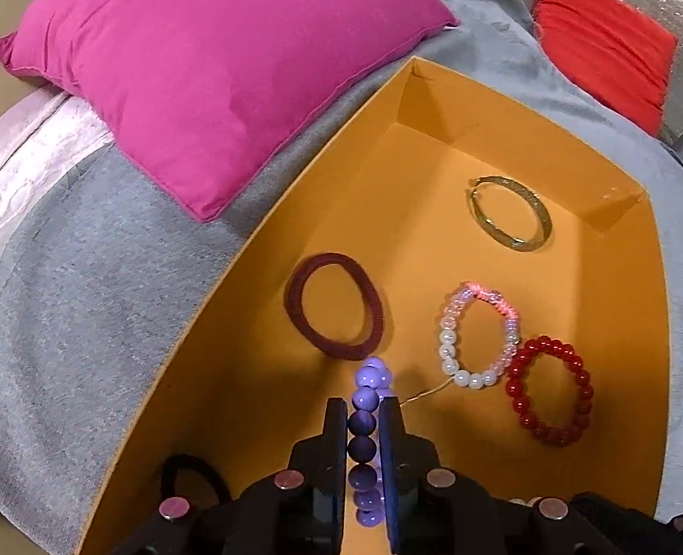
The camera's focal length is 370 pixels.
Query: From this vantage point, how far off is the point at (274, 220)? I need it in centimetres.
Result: 13.5 centimetres
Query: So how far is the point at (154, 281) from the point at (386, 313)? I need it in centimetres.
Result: 12.1 centimetres
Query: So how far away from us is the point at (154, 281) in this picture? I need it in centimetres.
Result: 17.4 centimetres
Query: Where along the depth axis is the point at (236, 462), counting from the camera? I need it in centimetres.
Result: 13.5 centimetres
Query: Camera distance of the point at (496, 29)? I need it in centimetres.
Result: 43.2 centimetres
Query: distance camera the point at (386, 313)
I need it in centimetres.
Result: 17.9 centimetres
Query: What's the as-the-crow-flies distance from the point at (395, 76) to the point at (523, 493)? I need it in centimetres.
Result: 24.3 centimetres
